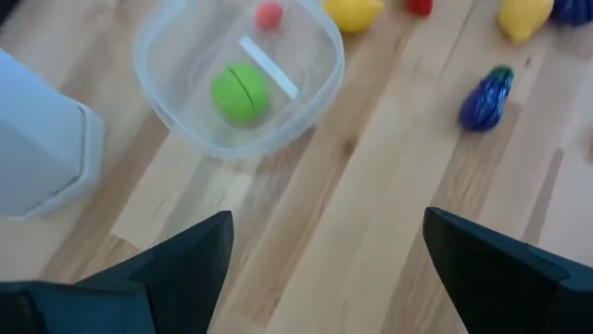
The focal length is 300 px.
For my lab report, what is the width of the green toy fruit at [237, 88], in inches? roughly 2.0 inches
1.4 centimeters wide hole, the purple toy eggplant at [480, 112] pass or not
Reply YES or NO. NO
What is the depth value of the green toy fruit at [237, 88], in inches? Its depth is about 10.3 inches.
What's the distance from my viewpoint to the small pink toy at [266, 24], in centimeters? That's 30.6 centimeters.
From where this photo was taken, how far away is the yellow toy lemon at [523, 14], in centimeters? It's 29.1 centimeters away.
